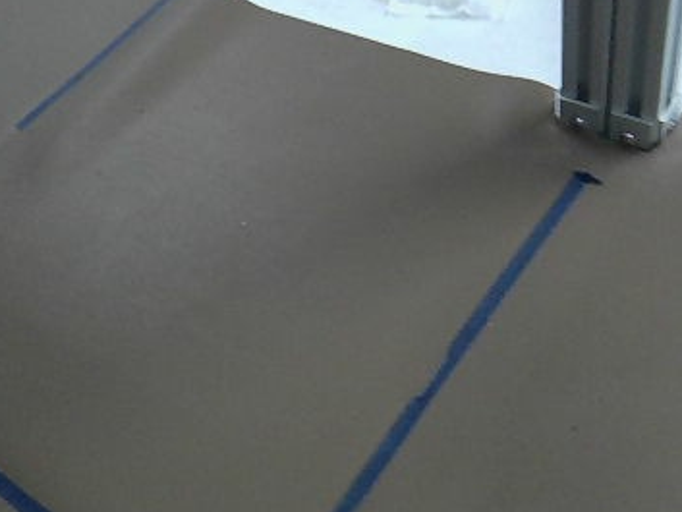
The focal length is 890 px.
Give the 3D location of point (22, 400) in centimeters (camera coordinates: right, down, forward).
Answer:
(-18.6, 8.5, 51.5)

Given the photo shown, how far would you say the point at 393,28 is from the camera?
2.749ft

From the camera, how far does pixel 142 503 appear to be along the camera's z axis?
0.458 m

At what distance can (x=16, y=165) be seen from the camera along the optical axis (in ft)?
2.161

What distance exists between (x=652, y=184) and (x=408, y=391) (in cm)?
19.5

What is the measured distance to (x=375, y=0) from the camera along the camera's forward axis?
2.862 ft

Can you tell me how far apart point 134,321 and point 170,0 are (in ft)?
1.107

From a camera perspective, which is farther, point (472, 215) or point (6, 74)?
point (6, 74)

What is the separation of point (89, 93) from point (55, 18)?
12.3cm

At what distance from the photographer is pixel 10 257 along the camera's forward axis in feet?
1.954

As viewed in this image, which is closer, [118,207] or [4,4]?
[118,207]

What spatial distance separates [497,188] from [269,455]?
0.714ft

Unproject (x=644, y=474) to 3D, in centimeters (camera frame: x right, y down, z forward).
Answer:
(14.3, 10.3, 42.1)

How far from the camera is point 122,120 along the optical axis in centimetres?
66.9

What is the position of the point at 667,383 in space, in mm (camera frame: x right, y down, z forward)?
(164, 64, 450)

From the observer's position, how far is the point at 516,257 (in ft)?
1.699

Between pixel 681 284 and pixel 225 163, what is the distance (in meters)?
0.305

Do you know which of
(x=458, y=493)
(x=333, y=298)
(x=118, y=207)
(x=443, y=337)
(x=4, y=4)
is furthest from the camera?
(x=4, y=4)

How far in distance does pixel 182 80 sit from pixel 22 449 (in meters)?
0.315

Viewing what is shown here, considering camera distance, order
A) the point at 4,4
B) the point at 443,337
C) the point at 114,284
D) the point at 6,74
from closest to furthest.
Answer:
1. the point at 443,337
2. the point at 114,284
3. the point at 6,74
4. the point at 4,4

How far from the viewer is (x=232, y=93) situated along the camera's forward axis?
2.179ft

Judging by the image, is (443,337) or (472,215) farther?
(472,215)

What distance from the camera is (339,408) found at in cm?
47.4
